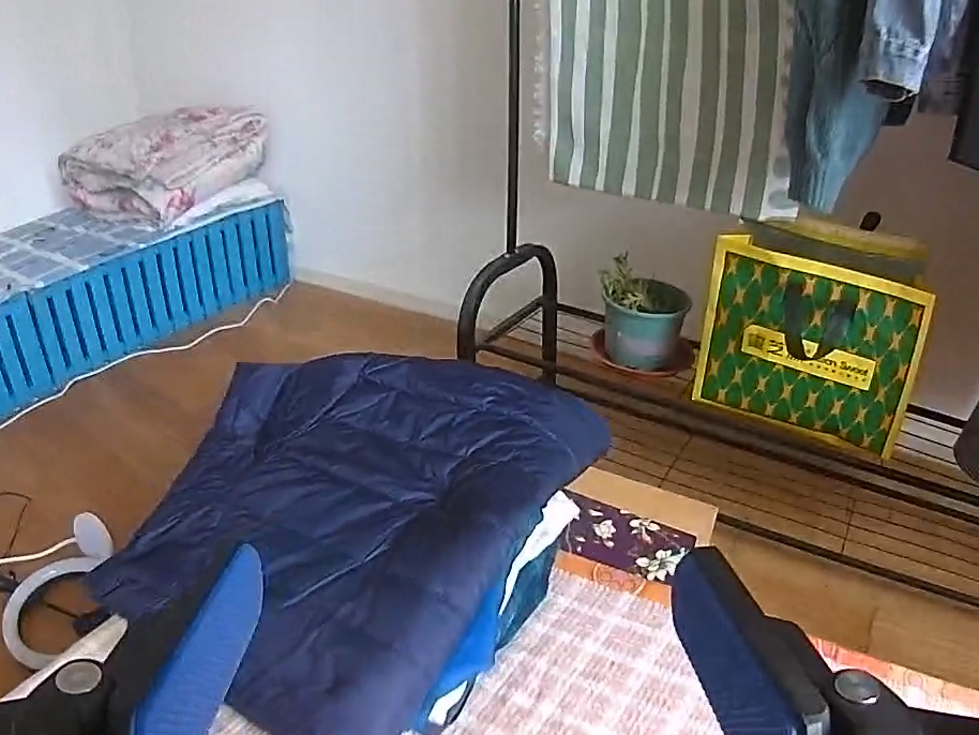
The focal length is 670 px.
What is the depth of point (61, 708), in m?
0.073
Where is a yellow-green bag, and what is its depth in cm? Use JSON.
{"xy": [815, 347], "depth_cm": 84.3}
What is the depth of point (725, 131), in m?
0.875
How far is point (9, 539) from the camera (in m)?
1.051
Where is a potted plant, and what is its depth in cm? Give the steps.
Position in the image: (643, 309)
Edges: (605, 305), (682, 325)
Size in the image = √((682 - 605)² + (325 - 305)²) = 80 px
True size ≈ 13.2 cm
Depth = focal length × true size / size in the image = 670 × 13.2 / 80 = 110.5 cm
